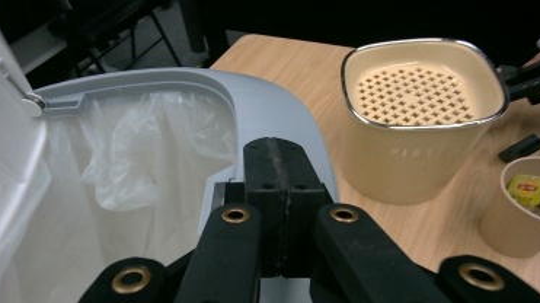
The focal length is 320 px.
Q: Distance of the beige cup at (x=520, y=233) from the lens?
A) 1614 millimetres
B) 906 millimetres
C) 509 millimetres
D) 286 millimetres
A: D) 286 millimetres
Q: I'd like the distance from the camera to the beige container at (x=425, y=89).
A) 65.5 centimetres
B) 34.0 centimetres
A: B) 34.0 centimetres
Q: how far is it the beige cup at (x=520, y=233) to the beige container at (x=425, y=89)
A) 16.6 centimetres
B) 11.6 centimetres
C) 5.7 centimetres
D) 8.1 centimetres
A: A) 16.6 centimetres
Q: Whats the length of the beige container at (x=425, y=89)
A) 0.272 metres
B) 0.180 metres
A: B) 0.180 metres
